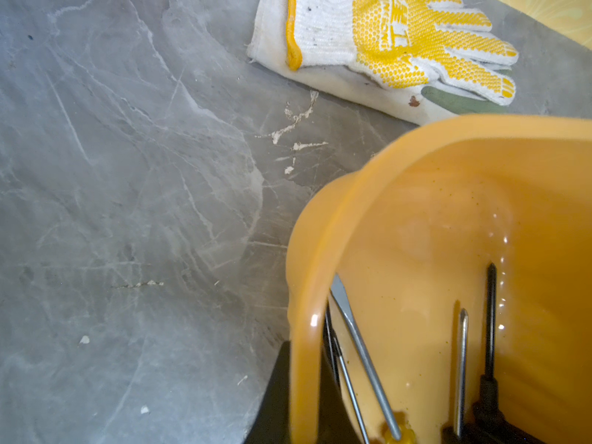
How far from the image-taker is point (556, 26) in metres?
0.328

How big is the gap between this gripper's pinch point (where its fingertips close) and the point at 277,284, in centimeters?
7.2

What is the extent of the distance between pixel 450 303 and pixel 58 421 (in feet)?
0.738

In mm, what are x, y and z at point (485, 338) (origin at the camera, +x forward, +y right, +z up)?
(164, 124, -71)

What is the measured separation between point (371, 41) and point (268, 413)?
0.822 feet

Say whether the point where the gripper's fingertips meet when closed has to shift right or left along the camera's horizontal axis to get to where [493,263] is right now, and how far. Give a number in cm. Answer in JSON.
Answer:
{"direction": "right", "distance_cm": 12.9}

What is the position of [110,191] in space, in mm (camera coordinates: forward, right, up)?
(154, -115, 18)

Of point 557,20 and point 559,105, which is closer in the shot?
point 559,105

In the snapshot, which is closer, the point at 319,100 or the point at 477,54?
the point at 319,100

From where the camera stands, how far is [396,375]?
0.148 m

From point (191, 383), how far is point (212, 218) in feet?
0.300

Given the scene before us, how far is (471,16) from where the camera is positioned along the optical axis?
0.828ft

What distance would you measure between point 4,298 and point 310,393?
0.564ft

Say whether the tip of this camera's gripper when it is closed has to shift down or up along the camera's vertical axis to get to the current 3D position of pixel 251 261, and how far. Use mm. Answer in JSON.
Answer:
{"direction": "up", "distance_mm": 24}

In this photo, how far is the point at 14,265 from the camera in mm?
136

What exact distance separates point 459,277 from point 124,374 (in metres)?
0.204

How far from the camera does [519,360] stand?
0.523 feet

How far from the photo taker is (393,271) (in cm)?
14.8

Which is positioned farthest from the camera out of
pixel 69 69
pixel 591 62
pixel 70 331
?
pixel 591 62

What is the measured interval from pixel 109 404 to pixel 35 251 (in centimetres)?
8.9

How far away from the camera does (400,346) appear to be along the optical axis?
5.89 inches

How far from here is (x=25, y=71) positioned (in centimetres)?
15.6

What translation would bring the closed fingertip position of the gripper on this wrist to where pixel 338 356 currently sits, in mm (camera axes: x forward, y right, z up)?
(42, 23, -21)

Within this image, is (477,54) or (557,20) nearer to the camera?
(477,54)

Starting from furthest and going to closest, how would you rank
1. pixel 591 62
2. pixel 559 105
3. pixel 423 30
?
pixel 591 62
pixel 559 105
pixel 423 30

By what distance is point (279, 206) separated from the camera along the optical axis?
17.7cm

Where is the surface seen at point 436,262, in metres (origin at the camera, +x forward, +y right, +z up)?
(0.154, 0.087, -0.024)
